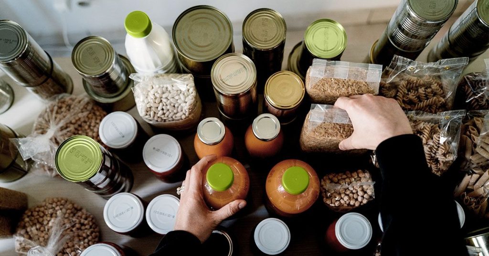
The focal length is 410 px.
What's the distance between the clear plastic packaging at pixel (422, 82) and the white plastic bottle at pixel (148, 45)? [m]
Answer: 0.457
How wide must the gripper open to fit around the tin can at pixel (264, 42)? [m]
Answer: 0.072
How far apart are the bag of white beans at pixel (167, 100) and the tin can at pixel (264, 42) in real space, point to point? [m]
Answer: 0.190
Quick check: the white plastic bottle at pixel (148, 45) wider than 0.03 m?
Answer: yes
Let's figure out how wide the bag of white beans at pixel (167, 100) is. [m]
Answer: 0.098
